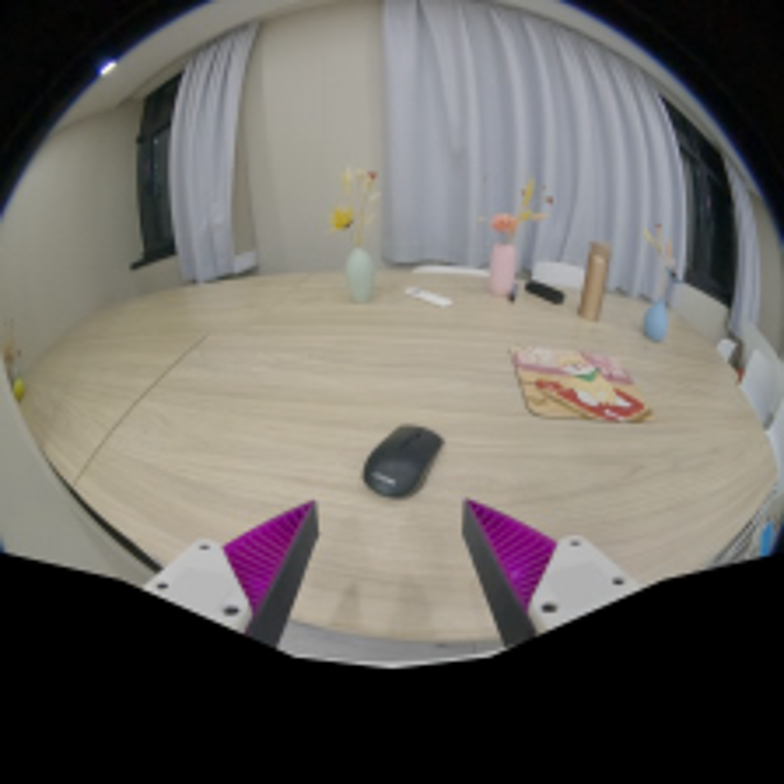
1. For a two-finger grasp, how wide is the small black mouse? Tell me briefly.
That'd be about 55 millimeters.
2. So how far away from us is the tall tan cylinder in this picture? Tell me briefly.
592 millimeters from the camera.
